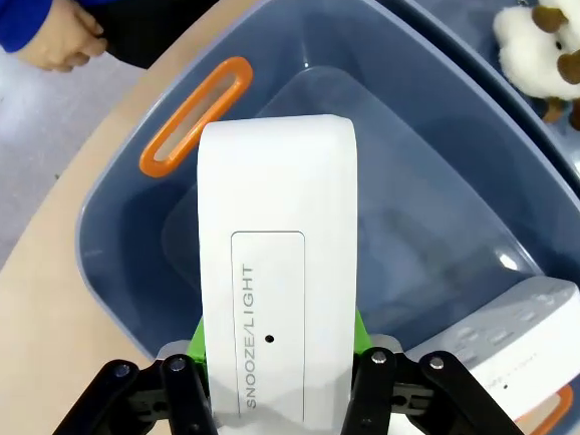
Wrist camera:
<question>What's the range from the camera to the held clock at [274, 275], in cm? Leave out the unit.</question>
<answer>10.1</answer>
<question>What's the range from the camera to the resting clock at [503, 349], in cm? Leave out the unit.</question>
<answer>15.2</answer>
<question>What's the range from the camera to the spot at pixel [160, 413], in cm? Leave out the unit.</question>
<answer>9.9</answer>
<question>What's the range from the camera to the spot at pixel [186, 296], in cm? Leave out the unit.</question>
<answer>23.1</answer>
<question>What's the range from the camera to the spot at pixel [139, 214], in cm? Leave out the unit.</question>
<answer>21.1</answer>
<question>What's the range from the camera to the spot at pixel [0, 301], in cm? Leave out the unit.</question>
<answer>27.9</answer>
